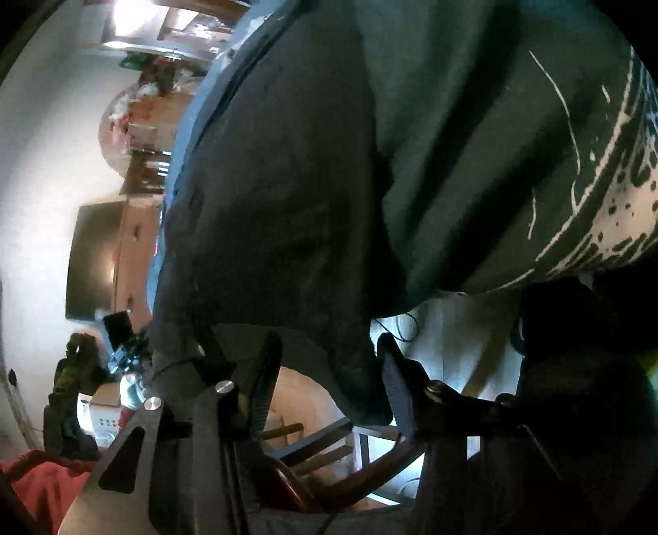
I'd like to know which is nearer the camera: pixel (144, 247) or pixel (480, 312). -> Pixel (480, 312).
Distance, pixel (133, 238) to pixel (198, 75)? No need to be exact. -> Roughly 1624 mm.
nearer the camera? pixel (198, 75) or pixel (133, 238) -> Pixel (133, 238).
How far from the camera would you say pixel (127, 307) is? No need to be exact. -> Roughly 1169 mm.
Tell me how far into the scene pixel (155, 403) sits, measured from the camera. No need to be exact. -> Roughly 63 mm.
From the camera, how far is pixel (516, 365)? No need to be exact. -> Roughly 376 mm.
